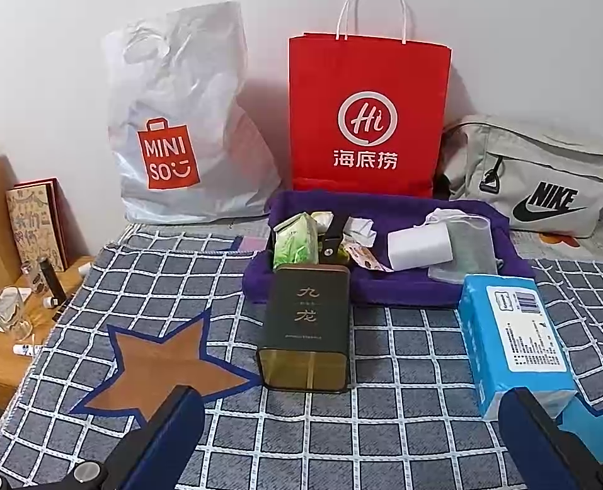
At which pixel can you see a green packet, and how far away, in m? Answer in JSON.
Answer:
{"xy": [294, 244], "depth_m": 0.454}

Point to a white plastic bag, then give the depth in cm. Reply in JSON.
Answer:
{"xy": [178, 117], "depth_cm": 46.7}

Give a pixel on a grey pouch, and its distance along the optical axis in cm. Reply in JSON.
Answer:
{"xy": [537, 177], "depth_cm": 53.0}

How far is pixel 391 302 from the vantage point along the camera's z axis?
1.406 ft

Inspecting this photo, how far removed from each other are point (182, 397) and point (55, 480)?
0.296m

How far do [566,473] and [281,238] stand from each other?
0.436m

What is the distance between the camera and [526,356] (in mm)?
300

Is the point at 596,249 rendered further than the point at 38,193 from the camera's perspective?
No

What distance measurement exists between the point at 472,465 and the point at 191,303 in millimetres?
353

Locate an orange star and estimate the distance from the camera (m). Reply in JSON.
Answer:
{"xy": [168, 373], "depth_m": 0.362}

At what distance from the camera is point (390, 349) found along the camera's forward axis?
0.390 meters

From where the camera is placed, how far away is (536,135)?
20.61 inches

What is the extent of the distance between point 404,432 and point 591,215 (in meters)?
0.532

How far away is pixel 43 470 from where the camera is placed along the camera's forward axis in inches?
10.07

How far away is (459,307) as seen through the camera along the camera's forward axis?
417mm

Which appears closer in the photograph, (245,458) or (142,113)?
(245,458)

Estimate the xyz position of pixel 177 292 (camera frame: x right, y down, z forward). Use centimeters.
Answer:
(-15.7, 5.7, 46.8)

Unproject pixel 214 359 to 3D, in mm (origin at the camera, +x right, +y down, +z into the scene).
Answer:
(-90, 114, 376)

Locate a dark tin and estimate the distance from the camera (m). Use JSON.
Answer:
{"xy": [307, 327], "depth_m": 0.334}

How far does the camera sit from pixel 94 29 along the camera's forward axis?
572 millimetres

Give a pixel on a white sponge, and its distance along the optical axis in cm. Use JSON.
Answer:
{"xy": [418, 247], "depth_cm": 47.2}

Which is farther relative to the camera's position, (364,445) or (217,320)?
(217,320)

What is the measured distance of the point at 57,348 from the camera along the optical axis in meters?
0.373
